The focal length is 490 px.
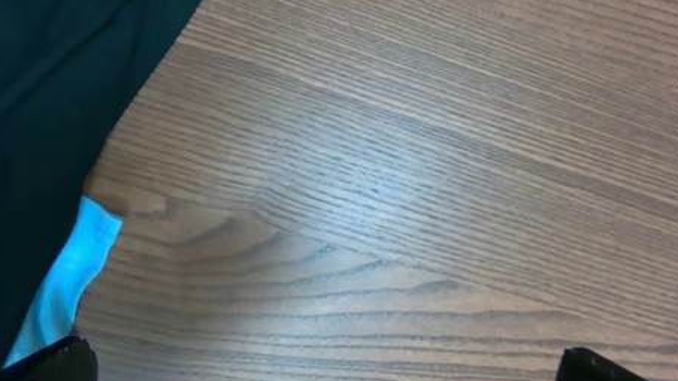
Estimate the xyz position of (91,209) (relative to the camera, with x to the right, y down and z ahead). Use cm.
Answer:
(-13.6, 1.1, 26.3)

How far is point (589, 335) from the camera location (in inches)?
13.09

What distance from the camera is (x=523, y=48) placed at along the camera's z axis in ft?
1.060

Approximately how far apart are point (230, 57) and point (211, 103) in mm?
30

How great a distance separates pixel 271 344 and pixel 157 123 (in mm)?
146

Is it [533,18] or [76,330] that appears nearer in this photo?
[76,330]

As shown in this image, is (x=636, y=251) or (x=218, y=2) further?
(x=636, y=251)

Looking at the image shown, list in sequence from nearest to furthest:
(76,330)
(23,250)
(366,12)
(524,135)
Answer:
(23,250) < (76,330) < (366,12) < (524,135)

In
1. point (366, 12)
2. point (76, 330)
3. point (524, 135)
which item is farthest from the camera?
point (524, 135)

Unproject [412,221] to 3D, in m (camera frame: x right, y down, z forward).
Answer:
(0.046, 0.020, 0.307)

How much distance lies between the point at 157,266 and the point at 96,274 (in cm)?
3.3

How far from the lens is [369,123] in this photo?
30.2 cm

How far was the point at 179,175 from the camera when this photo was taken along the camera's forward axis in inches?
10.98

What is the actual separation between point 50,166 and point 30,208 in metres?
0.023

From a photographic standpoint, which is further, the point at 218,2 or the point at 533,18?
the point at 533,18

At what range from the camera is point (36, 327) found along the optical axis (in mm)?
250

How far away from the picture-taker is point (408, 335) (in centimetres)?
30.6

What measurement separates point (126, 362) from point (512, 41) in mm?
311

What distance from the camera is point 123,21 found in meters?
0.257

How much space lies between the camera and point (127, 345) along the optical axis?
0.272m

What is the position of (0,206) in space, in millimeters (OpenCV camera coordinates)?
(-170, 8, 238)

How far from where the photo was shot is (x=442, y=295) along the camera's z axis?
311mm

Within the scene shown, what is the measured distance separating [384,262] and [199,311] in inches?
4.53
